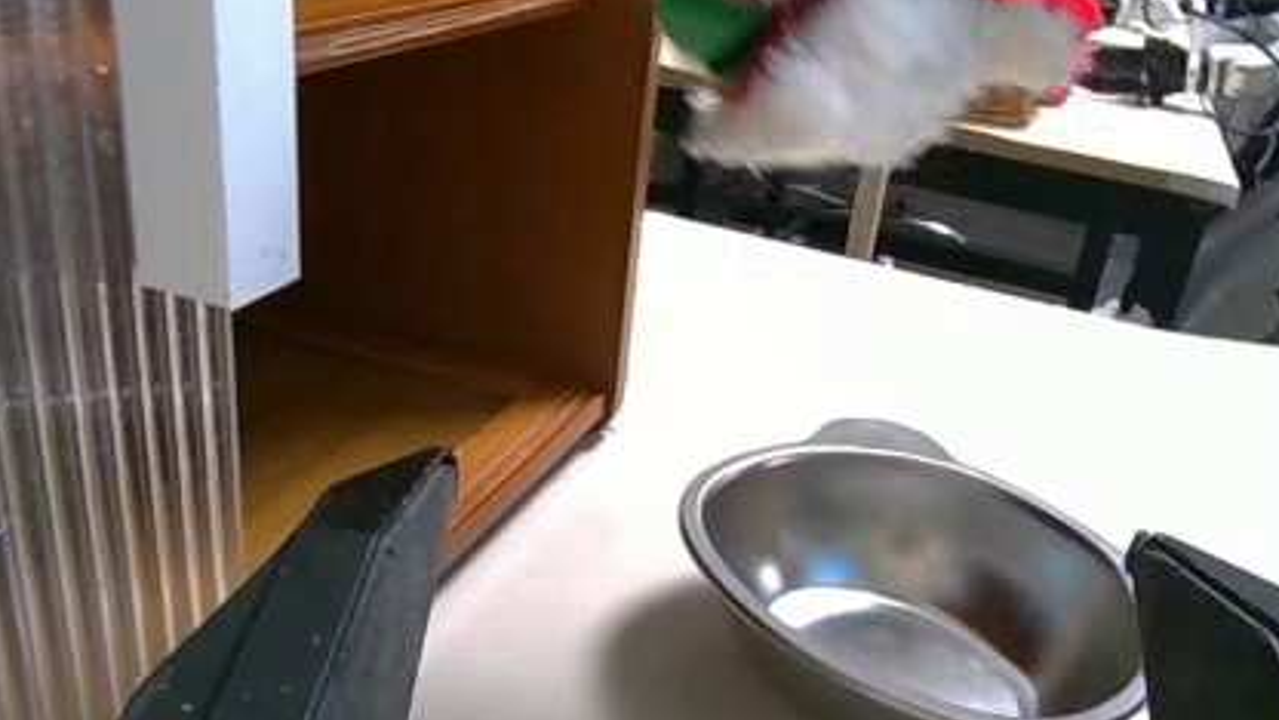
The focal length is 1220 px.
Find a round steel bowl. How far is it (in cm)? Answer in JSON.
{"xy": [939, 613], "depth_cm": 41.6}
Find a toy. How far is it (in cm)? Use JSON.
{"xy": [850, 32], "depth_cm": 24.5}
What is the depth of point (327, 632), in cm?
7.7
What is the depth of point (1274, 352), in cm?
72.6
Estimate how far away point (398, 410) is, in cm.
46.3
